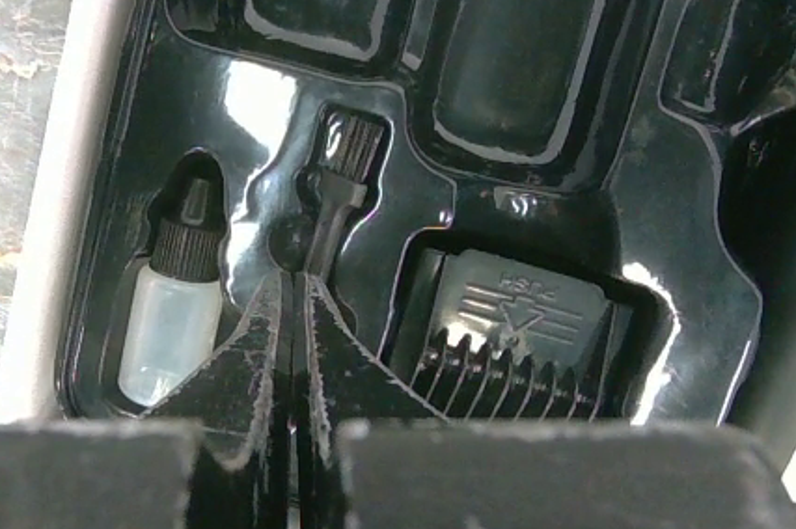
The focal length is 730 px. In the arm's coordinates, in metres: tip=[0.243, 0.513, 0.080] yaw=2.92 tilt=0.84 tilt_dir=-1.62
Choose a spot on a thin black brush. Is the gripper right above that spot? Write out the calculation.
Thin black brush: pixel (336, 161)
Going straight down, the gripper lands at: (337, 253)
Offset right in the picture: about 0.007 m
Offset up in the picture: about 0.026 m
Picture right, in the arm's axes = (cos(yaw), sin(yaw)) = (cos(2.92), sin(2.92)) = (-0.976, 0.220)
Picture up, in the arm's axes = (-sin(yaw), cos(yaw)) = (-0.220, -0.976)
Move = offset right * picture right + offset up * picture up = 0.007 * (-0.976, 0.220) + 0.026 * (-0.220, -0.976) = (-0.013, -0.024) m
Target = tip + move = (0.243, 0.513) + (-0.013, -0.024) = (0.230, 0.489) m
Length of the move = sqrt((-0.013)^2 + (-0.024)^2) = 0.027 m
Lined up (within 0.02 m)? 0.027 >= 0.02, so no
